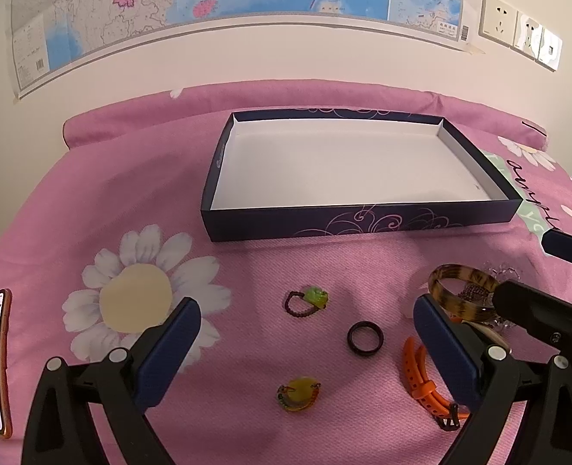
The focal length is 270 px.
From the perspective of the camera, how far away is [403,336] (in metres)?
0.14

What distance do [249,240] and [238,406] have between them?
11.8cm

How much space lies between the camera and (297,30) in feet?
1.01

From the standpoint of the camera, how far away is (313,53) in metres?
0.34

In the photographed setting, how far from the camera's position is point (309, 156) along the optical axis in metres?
0.28

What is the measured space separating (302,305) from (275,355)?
0.04m

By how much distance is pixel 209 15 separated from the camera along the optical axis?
0.28 metres

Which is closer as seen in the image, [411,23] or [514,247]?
[514,247]

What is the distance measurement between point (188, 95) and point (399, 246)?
1.226ft

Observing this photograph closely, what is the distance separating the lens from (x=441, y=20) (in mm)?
267

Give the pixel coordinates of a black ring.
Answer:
(364,336)

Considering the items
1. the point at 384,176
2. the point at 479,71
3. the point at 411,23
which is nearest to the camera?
the point at 384,176

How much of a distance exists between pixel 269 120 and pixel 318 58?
0.15 metres

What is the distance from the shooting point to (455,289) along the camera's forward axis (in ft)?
0.54

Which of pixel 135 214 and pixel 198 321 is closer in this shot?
pixel 198 321

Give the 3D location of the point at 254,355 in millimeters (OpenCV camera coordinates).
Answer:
(-19, 70, 141)

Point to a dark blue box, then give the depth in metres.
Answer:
(346,225), 0.194 metres

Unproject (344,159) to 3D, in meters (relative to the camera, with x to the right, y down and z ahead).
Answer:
(0.063, -0.078, 0.272)

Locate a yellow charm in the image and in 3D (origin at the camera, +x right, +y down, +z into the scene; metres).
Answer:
[299, 394], at (0.005, 0.083, 0.117)

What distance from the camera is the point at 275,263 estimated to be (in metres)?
0.19

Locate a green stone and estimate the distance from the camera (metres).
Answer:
[310,297], 0.160 metres
